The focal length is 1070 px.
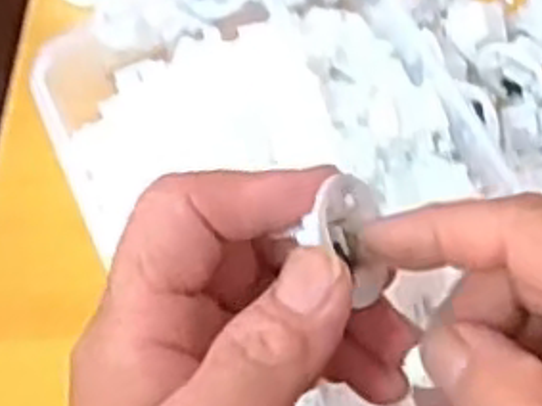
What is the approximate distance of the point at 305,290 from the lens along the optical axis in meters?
0.25

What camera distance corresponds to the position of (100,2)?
1.655 feet

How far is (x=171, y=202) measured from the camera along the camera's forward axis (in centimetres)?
25.3

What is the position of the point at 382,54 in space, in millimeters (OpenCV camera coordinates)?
(47, -64, 453)

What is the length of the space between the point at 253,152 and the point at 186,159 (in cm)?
2.5

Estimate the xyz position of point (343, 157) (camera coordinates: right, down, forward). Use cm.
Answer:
(2.8, -1.7, 41.3)

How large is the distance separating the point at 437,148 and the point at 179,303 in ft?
0.65

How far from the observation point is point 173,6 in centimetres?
47.8

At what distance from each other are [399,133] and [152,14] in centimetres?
13.3

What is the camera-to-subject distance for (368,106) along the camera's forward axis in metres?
0.43

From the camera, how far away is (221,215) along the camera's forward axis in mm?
255

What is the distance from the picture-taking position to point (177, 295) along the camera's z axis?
252 millimetres

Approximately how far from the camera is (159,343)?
0.25 metres

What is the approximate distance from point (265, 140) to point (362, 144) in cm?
3.8

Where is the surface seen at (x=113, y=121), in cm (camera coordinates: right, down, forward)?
(-6.2, -3.3, 44.4)

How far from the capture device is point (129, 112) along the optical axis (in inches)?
17.65
